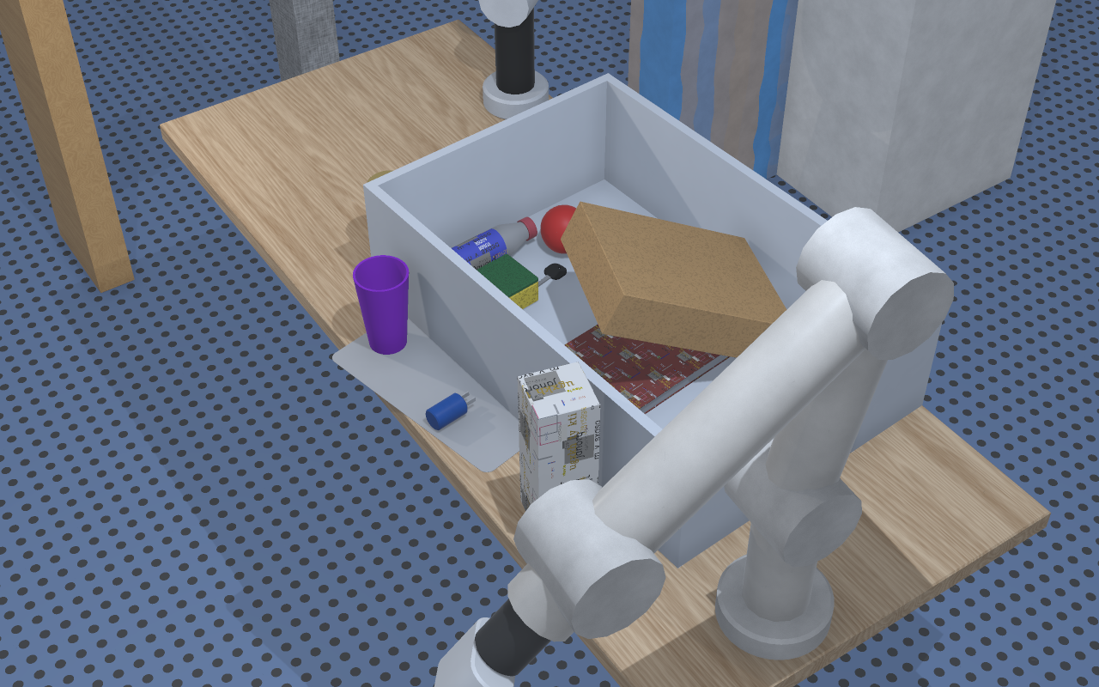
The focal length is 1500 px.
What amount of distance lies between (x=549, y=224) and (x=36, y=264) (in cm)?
178.3

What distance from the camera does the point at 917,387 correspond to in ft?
5.855

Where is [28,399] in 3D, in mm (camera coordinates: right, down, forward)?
(-1060, 114, 3044)

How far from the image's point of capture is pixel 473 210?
6.584ft

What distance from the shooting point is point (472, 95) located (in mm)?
2310

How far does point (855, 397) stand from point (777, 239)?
569 millimetres

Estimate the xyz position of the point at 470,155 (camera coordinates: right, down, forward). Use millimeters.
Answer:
(-102, -244, 1945)

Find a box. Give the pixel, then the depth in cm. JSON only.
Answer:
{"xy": [670, 281], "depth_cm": 176.1}

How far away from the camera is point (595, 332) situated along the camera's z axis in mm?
1889

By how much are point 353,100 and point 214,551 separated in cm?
93.9

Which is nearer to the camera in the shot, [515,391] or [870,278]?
[870,278]

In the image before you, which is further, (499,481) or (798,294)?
(798,294)

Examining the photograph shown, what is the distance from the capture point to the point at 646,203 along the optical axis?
208.8cm

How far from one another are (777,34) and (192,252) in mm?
1393

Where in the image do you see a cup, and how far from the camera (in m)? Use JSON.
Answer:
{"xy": [384, 301], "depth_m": 1.817}

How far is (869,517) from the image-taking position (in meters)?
1.694

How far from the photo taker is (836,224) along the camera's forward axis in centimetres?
130.3

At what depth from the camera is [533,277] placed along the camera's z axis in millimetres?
1932

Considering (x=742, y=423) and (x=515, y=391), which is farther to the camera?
(x=515, y=391)
